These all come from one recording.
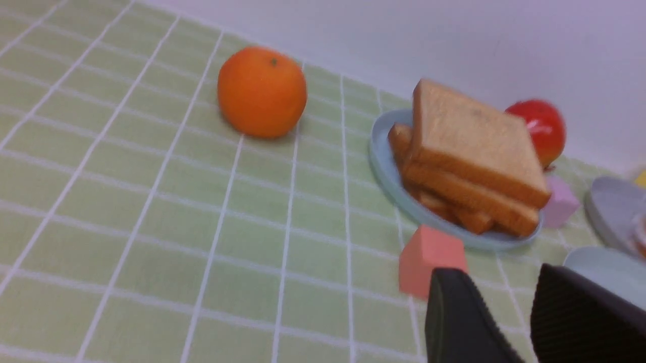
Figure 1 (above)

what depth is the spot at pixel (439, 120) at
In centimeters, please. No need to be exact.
39 cm

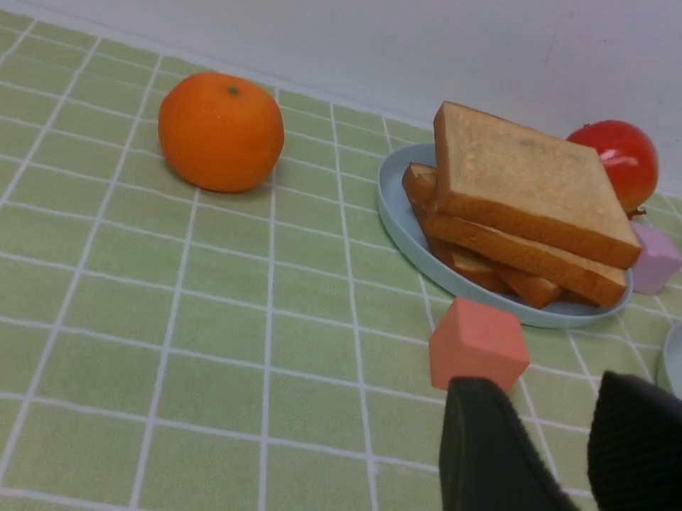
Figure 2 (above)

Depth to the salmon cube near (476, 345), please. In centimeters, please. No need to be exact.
30 cm

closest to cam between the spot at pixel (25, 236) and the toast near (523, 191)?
the spot at pixel (25, 236)

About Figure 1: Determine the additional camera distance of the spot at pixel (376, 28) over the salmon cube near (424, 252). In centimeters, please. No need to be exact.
22 cm

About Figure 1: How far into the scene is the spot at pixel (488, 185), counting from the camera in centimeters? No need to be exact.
37 cm

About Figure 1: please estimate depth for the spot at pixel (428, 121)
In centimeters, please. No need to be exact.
38 cm

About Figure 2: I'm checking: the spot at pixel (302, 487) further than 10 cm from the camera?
yes

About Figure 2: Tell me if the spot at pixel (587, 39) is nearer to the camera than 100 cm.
yes

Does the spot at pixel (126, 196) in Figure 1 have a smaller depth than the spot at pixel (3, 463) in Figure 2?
no

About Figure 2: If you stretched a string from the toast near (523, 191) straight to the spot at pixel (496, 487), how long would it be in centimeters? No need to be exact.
32 cm

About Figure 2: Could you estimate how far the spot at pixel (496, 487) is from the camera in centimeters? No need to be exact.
8 cm

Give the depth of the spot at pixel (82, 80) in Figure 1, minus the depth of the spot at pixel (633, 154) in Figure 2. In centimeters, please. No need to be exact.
-12 cm

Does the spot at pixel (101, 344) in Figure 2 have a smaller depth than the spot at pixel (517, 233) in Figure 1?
yes

